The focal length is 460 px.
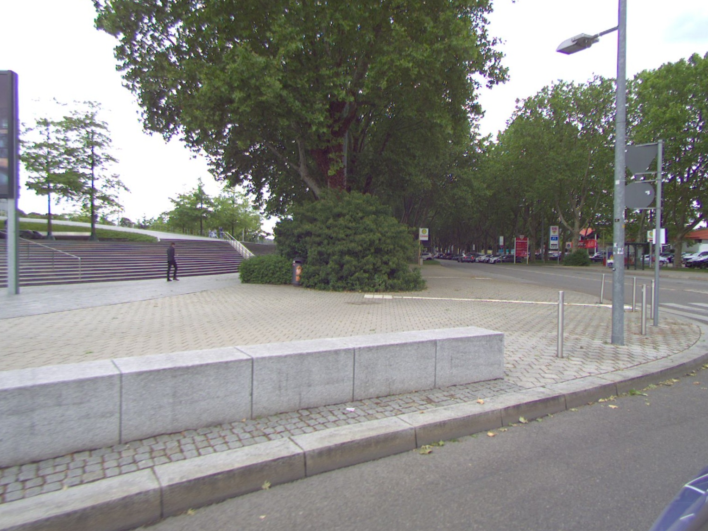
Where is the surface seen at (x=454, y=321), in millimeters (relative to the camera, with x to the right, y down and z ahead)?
(2032, 1092, 9511)

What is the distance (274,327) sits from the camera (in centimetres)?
807

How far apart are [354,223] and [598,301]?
27.0 ft

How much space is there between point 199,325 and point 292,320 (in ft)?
5.81

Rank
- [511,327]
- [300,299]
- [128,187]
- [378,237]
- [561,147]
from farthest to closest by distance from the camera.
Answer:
[561,147] → [128,187] → [378,237] → [300,299] → [511,327]

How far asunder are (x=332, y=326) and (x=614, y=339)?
4685 mm

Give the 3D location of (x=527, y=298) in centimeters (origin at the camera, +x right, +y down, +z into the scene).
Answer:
(551, 100, 1496)

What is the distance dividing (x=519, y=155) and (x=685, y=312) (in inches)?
1873

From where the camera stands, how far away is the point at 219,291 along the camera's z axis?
1435 centimetres

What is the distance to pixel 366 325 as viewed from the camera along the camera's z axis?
865 centimetres

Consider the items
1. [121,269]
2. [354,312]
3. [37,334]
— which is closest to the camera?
[37,334]

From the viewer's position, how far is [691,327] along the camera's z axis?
9491mm

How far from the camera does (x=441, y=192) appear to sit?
52241 mm

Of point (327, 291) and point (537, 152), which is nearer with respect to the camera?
point (327, 291)

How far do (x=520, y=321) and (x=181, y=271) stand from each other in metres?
21.3

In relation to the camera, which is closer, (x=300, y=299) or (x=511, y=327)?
(x=511, y=327)

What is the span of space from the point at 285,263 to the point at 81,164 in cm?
3054

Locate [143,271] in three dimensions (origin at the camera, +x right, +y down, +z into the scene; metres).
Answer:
(-11.39, 0.31, 24.36)

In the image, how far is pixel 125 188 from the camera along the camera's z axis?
3608 cm

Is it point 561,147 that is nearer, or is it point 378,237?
point 378,237

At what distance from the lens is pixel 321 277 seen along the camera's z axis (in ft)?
53.3

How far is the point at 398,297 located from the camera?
1424 cm

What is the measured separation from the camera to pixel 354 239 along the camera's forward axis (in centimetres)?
1685
